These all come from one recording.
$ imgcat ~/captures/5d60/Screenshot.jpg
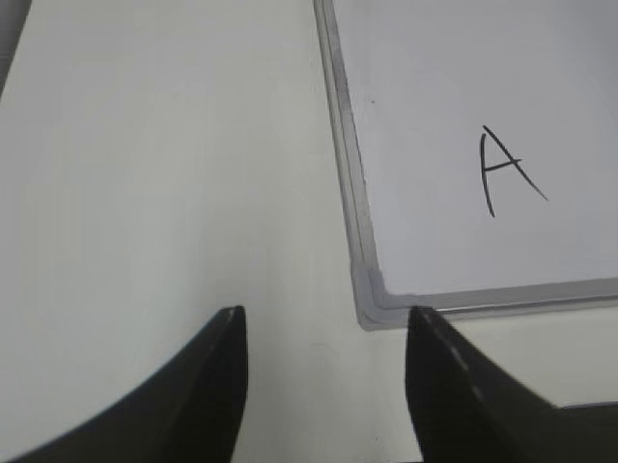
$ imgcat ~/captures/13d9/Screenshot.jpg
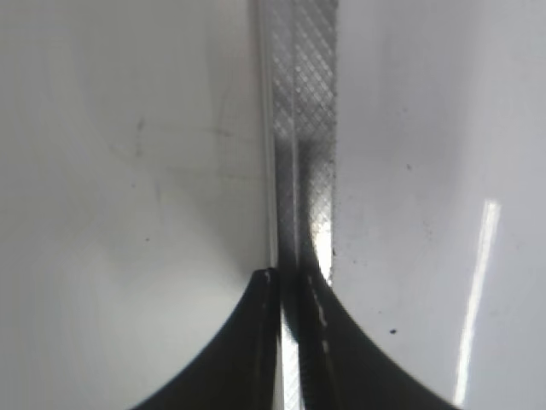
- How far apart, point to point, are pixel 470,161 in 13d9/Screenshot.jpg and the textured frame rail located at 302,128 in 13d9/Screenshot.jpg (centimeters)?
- around 4.9 cm
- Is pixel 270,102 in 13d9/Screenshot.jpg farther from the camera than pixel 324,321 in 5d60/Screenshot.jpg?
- no
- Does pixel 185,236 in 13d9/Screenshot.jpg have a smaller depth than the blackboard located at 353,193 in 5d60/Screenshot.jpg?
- yes
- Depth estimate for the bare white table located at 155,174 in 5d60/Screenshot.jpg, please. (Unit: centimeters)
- around 40.7 cm
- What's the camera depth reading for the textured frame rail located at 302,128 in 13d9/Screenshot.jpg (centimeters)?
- around 10.2 cm
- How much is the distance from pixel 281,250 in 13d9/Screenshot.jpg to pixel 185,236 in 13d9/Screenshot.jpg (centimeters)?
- around 2.6 cm
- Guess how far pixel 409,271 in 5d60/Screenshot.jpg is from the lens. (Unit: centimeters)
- around 34.7 cm
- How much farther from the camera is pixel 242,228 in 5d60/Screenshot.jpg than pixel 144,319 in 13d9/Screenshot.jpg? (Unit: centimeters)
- 25.6 cm
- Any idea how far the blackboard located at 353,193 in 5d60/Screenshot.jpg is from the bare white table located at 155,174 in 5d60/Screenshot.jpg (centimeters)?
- around 16.9 cm
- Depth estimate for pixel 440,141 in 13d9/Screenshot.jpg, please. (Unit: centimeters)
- around 11.1 cm
